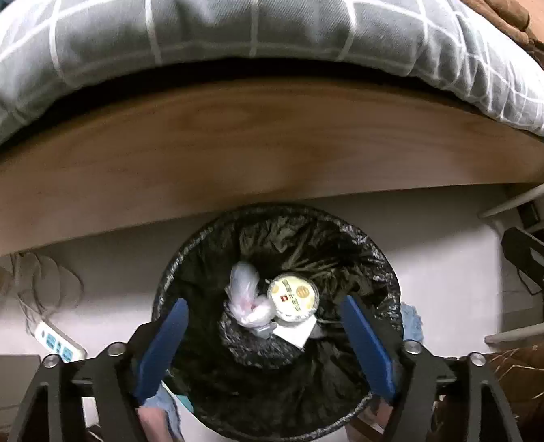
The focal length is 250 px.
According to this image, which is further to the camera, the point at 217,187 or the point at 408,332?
the point at 408,332

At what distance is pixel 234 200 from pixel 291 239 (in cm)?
10.3

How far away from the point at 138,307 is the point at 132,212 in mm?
324

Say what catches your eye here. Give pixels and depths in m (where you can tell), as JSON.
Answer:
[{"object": "clear plastic bag", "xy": [246, 301]}, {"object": "round lidded cup", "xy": [293, 297], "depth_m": 0.389}, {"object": "black-lined trash bin", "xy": [277, 413], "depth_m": 0.240}, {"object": "power strip", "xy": [59, 342]}]

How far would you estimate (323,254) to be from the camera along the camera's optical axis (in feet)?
1.093

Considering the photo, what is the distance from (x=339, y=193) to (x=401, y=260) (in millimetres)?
370

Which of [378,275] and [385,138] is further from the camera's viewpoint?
[378,275]

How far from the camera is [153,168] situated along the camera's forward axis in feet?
0.617

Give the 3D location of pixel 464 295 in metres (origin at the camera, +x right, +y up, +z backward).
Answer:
(0.567, -0.203, -0.545)

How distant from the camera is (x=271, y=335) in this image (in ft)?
1.448

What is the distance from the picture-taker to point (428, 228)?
0.604 m

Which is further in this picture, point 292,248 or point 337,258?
point 292,248

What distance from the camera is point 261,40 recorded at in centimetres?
9.9

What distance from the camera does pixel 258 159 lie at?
21.3 centimetres

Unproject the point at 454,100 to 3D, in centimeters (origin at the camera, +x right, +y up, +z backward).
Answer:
(17.4, 11.8, -17.0)

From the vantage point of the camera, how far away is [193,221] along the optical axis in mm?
543

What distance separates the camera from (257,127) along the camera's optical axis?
17.7cm

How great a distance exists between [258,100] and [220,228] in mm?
161
